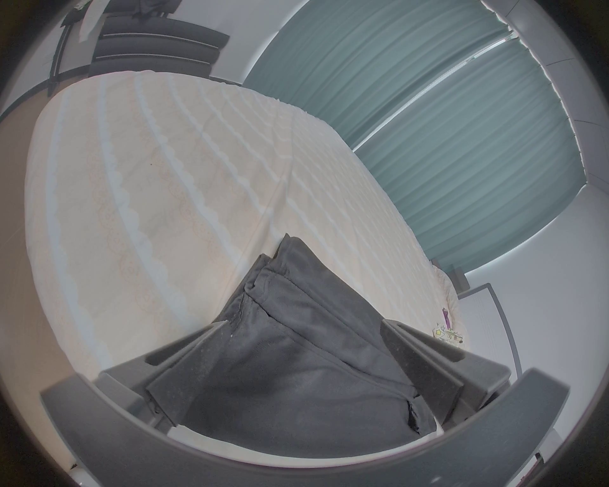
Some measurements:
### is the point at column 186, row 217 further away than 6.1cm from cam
Yes

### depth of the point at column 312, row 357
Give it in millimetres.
156

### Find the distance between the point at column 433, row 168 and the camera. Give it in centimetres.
114.1

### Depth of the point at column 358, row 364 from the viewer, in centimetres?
19.2

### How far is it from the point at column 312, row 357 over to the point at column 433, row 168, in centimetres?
169.4

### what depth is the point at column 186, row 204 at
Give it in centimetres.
15.1

